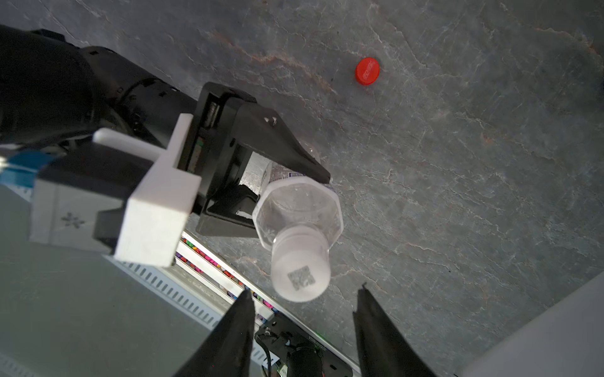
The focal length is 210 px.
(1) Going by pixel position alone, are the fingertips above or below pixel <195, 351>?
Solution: Above.
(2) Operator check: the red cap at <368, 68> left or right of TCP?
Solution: Right.
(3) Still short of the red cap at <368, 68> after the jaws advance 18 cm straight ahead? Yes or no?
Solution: Yes.
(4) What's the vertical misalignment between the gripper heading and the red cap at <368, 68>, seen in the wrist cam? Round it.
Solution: Up: 9 cm.
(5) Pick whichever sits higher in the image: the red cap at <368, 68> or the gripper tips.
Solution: The red cap at <368, 68>.
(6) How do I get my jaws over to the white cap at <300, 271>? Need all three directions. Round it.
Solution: Left: 0 cm, up: 1 cm, forward: 1 cm.
